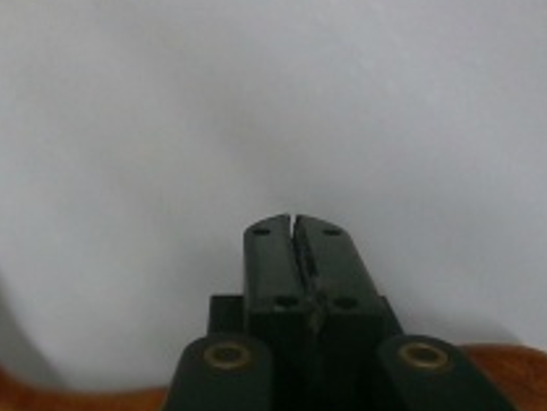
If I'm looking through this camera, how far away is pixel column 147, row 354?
4.1 inches

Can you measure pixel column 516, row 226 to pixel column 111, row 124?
3.7 inches

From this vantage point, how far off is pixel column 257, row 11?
5.6 inches

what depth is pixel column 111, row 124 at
4.8 inches

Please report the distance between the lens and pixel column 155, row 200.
4.6 inches

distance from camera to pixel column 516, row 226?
5.2 inches

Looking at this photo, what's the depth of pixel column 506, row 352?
4.2 inches

